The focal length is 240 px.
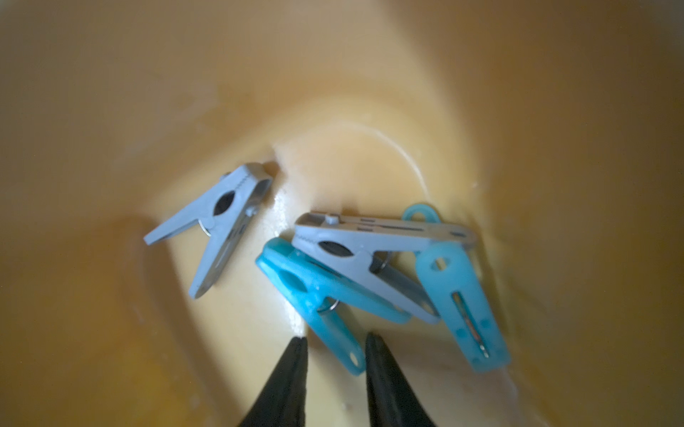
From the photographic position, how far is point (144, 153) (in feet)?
0.29

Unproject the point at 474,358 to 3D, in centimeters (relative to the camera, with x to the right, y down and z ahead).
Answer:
(4.3, 4.3, 7.6)

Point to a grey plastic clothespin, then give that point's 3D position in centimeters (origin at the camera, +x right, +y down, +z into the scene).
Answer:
[355,248], at (0.6, 1.0, 7.3)

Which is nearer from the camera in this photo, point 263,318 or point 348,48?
point 348,48

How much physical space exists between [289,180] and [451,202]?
5.8 cm

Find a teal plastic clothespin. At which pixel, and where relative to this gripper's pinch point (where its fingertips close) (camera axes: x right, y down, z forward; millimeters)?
(296, 281), offset (-15, -27, -9)

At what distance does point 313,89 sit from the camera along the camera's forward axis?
83 millimetres

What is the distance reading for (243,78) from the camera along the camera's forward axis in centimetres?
8.4

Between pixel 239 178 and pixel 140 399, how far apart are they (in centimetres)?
10.0

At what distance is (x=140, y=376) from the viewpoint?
0.336 feet

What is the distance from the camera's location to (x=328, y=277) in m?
0.08

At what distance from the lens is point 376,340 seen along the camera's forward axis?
0.291ft

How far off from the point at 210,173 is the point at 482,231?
0.10m

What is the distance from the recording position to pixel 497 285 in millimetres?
84

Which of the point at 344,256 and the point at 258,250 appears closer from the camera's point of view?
the point at 344,256

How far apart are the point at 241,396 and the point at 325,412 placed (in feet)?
0.13

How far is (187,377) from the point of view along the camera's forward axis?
0.377ft

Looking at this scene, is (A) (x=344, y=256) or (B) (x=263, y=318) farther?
(B) (x=263, y=318)

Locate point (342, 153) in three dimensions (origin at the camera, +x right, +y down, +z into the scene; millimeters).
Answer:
(2, -20, 86)
